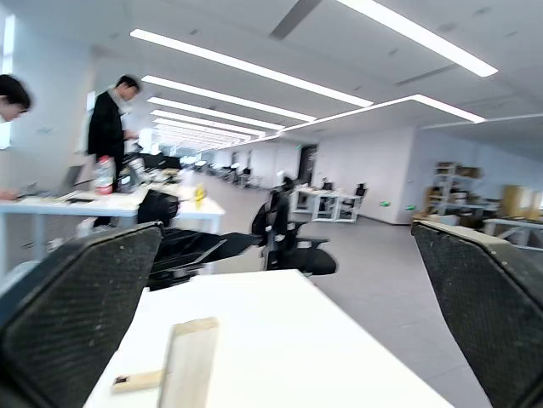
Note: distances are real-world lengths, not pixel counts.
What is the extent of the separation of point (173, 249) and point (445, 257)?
207mm

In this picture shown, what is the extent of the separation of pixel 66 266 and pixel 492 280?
0.314ft

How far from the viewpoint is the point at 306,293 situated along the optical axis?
2.639 ft

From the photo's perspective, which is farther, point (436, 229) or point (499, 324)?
point (436, 229)

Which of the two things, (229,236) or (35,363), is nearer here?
(35,363)

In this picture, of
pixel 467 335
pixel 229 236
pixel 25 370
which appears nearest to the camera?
pixel 25 370

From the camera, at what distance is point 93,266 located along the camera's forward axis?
6.3 cm

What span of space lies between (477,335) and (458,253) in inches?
0.83

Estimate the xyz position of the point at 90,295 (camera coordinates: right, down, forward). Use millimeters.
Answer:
(-43, 22, 62)

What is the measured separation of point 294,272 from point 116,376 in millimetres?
640

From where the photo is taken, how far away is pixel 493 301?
0.189 feet

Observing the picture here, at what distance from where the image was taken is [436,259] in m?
0.08

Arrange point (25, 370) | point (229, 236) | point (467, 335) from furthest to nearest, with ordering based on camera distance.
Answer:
point (229, 236)
point (467, 335)
point (25, 370)

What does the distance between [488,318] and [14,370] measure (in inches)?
3.81

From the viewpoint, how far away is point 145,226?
8.8 cm

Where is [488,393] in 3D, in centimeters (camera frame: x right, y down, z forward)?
(5.2, 4.5, 5.7)

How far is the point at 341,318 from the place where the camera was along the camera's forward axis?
679 mm

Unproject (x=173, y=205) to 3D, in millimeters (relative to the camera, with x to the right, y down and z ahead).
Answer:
(-97, 2, 259)

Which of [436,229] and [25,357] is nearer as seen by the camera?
[25,357]

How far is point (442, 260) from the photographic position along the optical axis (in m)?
0.08

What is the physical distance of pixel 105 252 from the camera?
0.07m

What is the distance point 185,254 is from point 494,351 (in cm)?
21.5

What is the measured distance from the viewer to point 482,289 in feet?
0.20
